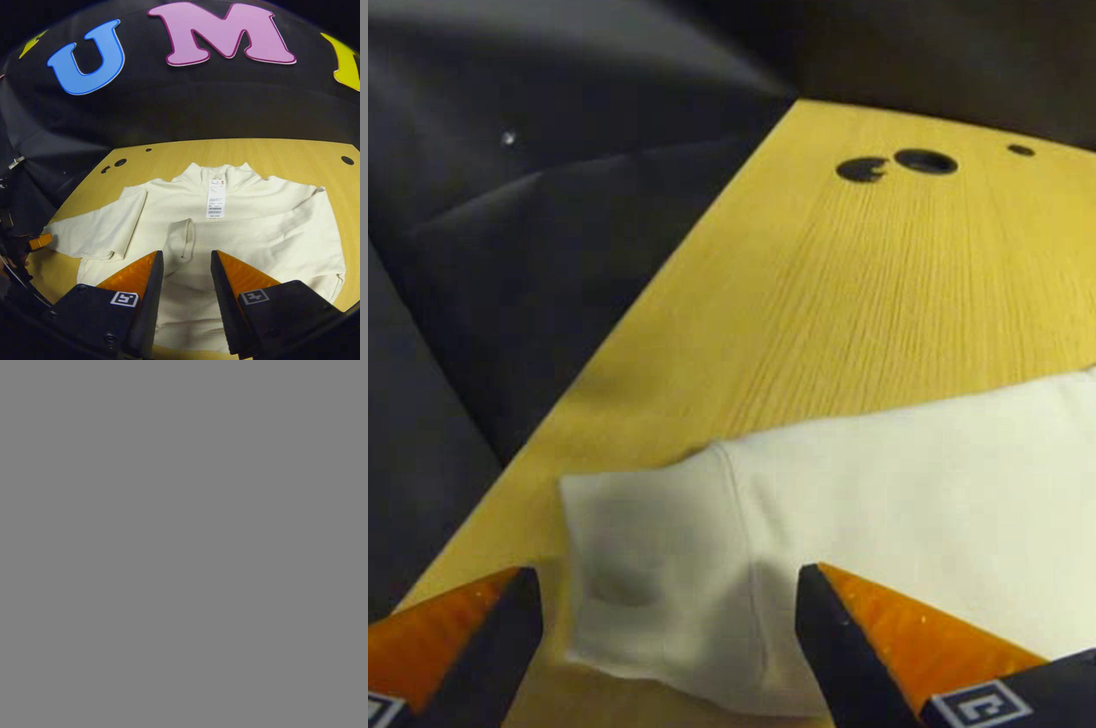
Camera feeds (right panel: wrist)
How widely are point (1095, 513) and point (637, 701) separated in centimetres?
18.6

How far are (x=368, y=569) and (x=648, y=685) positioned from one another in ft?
1.644

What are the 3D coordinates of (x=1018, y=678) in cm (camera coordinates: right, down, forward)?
(5.5, 6.6, 7.6)

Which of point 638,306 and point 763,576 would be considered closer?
point 763,576

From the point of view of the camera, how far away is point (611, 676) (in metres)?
0.145

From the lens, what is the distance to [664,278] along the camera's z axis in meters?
0.300

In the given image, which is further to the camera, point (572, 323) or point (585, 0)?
point (572, 323)

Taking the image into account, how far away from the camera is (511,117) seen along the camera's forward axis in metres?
0.444

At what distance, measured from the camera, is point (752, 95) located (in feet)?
1.640

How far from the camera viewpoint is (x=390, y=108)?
37.5cm

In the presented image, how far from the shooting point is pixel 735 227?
341 mm

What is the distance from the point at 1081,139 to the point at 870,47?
0.826 feet

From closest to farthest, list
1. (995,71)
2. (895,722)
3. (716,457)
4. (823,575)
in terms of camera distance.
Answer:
(895,722), (823,575), (716,457), (995,71)

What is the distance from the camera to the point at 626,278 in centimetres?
58.0

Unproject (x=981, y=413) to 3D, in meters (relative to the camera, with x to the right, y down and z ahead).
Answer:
(0.110, 0.026, 0.225)

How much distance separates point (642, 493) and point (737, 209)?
0.243 meters

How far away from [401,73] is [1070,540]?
59.2 cm

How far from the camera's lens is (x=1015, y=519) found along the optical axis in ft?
0.612

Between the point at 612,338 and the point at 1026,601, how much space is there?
22.3 cm

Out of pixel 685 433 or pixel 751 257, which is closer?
pixel 685 433

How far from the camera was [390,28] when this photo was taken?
32.9 centimetres

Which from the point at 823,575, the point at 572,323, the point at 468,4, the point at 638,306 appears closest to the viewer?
the point at 823,575

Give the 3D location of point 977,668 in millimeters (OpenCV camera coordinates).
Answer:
(52, 70, 89)
